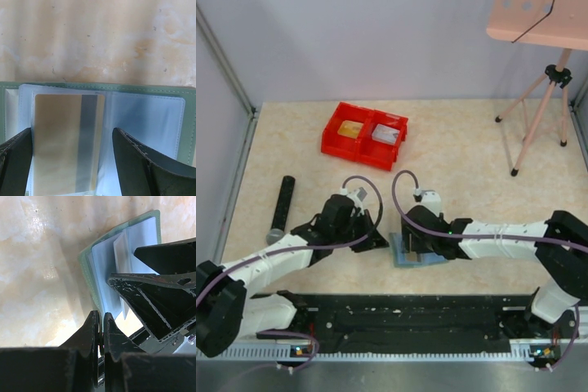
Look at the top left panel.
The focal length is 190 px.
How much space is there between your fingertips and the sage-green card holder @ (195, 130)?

It's 9.3 centimeters.

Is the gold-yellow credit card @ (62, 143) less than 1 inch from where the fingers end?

yes

